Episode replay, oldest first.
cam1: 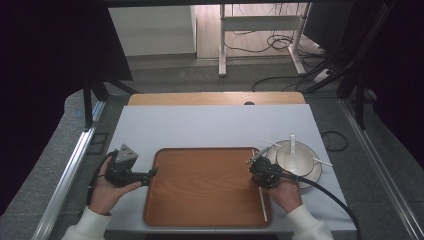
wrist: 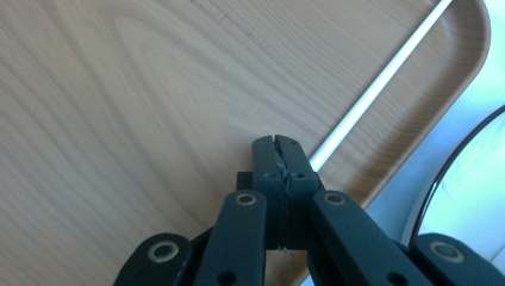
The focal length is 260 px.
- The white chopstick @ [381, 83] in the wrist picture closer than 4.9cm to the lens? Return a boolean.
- false
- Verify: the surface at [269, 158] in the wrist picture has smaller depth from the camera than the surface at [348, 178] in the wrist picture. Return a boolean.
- true
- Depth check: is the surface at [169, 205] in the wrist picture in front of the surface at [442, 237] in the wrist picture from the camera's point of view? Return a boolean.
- false
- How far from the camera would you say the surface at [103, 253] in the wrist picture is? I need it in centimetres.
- 10.5cm
